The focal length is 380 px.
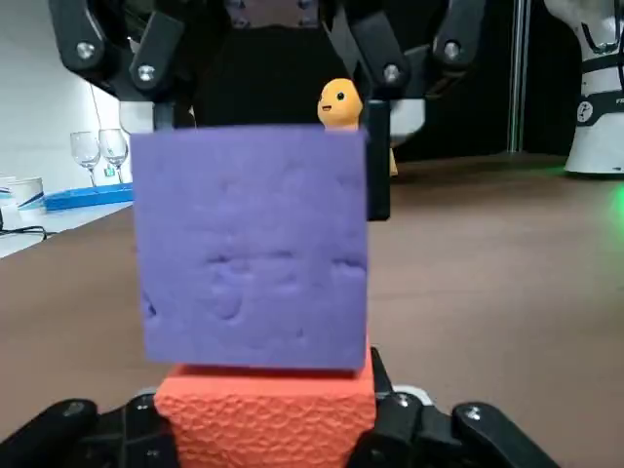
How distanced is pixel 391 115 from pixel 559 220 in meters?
0.409

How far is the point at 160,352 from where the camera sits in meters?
0.101

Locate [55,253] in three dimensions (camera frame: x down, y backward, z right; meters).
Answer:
(0.019, -0.510, -0.352)

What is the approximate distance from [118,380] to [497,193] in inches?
24.15

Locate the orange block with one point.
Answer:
(268, 424)

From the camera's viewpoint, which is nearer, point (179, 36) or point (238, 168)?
point (238, 168)

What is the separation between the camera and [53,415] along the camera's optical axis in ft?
0.325

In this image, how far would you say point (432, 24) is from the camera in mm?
124

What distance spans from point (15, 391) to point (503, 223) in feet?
1.564

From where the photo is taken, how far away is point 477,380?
0.187m

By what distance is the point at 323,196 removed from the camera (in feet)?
0.298

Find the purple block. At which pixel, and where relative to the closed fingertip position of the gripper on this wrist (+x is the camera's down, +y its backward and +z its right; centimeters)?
(254, 245), offset (-4.9, 6.2, -0.6)

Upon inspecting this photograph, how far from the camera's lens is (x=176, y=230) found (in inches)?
3.70

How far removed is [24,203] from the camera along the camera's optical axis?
2.925ft

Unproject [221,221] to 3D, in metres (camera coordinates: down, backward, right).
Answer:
(-0.004, -0.093, -0.023)

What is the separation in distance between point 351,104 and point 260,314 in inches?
30.83

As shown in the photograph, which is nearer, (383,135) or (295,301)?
(295,301)

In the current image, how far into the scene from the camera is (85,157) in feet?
3.723
